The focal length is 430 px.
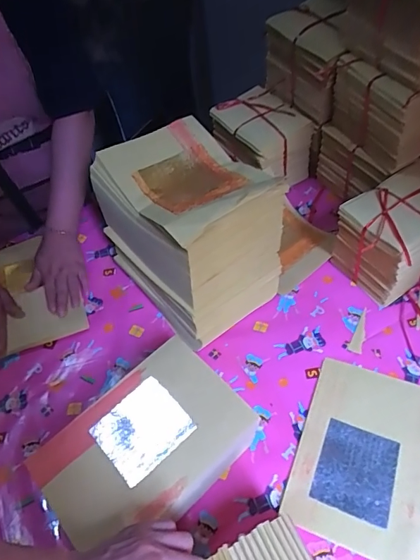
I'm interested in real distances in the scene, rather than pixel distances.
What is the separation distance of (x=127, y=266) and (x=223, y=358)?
0.709 ft

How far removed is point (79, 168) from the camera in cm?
82.1

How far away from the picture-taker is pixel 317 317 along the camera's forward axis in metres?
0.672

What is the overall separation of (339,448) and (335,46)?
2.033ft

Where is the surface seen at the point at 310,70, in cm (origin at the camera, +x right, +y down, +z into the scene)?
(17.1, -35.7, 73.0)

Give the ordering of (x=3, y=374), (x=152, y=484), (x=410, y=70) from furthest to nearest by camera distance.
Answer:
1. (x=3, y=374)
2. (x=410, y=70)
3. (x=152, y=484)

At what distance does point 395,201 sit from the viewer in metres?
0.623

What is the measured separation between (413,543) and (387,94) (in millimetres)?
566

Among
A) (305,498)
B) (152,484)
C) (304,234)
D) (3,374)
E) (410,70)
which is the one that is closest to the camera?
(152,484)

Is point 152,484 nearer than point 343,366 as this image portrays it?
Yes

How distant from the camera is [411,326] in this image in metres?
0.648

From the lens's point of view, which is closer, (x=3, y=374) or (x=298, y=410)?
(x=298, y=410)

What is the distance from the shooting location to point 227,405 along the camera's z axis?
50.4 centimetres

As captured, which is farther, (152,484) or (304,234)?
(304,234)

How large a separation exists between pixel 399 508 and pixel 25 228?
781 mm

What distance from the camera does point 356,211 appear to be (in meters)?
0.624

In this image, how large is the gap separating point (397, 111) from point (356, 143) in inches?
5.51

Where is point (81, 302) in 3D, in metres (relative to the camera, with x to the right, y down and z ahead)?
(-0.218, 0.039, 0.726)

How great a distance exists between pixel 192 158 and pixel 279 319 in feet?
0.921

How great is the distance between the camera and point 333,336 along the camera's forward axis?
0.649 meters

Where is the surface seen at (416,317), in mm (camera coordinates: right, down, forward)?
(315, 58, 654)

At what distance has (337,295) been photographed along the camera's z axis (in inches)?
27.21

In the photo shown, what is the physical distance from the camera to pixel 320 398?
594mm
